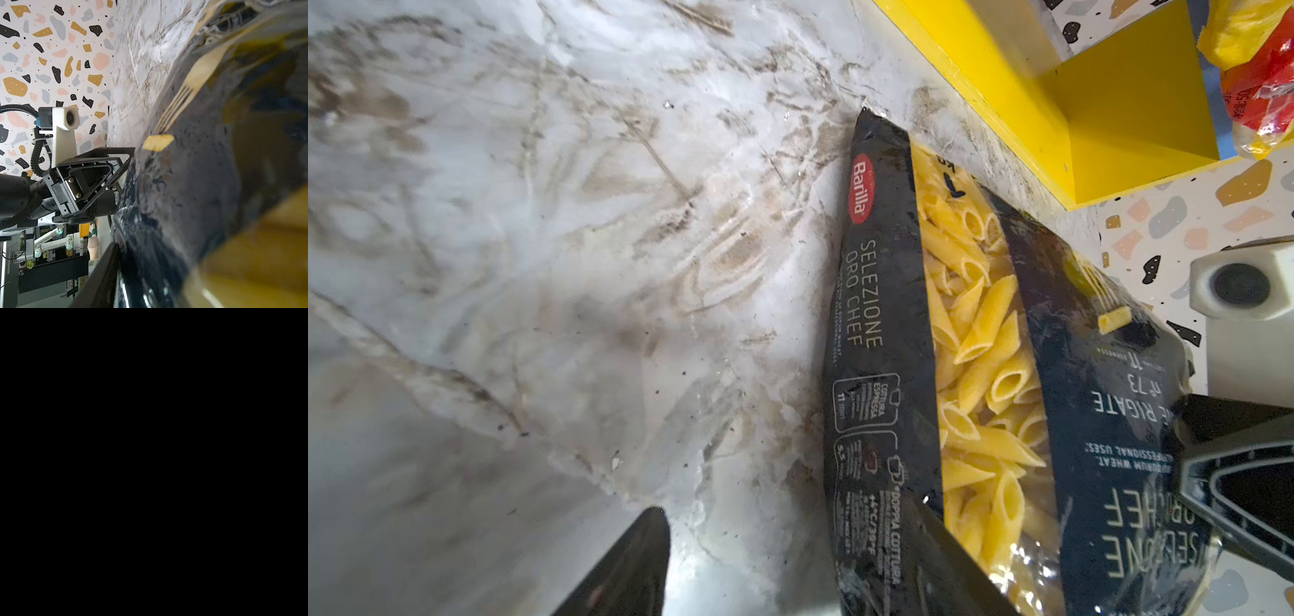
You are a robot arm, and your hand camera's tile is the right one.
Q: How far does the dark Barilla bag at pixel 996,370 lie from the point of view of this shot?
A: 14.7 centimeters.
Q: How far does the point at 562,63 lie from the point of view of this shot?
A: 12.4 centimeters.
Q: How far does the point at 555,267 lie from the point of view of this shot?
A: 11.4 centimeters.
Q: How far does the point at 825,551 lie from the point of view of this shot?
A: 16.8 centimeters.
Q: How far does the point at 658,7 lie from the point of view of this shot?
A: 15.0 centimeters.
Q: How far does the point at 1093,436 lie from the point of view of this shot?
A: 15.0 centimeters.
